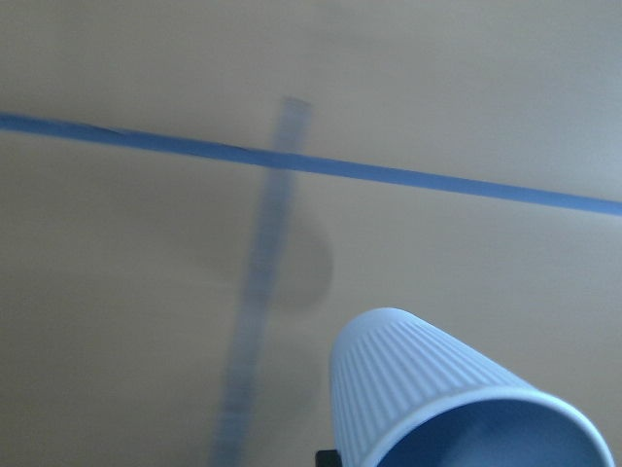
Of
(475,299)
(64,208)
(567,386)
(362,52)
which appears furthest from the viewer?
(567,386)

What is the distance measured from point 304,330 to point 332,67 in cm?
16.6

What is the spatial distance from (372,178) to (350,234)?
0.128ft

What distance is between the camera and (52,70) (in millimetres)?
246

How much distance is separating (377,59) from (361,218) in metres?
0.10

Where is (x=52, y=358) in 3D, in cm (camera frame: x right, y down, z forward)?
(-15.0, 7.1, 26.2)

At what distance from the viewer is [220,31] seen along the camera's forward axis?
0.26 metres

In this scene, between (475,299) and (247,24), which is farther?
(475,299)

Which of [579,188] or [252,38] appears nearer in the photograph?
[252,38]

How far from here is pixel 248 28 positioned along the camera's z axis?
0.27m

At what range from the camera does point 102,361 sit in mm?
268

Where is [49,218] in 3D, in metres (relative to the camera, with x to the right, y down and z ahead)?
(-0.147, -0.010, 0.253)

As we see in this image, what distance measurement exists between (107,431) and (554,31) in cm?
38.7

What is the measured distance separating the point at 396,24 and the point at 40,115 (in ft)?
0.70

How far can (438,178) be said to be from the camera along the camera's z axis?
0.30 metres

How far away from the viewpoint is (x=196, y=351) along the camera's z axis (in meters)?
0.28

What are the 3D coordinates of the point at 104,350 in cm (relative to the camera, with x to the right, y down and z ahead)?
(-12.3, 6.8, 26.8)

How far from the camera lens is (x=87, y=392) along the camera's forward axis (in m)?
0.27

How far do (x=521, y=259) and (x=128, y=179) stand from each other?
26.5 cm

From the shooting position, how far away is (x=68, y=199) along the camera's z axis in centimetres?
25.4

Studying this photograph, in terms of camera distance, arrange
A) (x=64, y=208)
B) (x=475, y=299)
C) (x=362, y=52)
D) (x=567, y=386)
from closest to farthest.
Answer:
(x=64, y=208) → (x=362, y=52) → (x=475, y=299) → (x=567, y=386)

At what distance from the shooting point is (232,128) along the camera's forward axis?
26.9 centimetres

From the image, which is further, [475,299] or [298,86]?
[475,299]
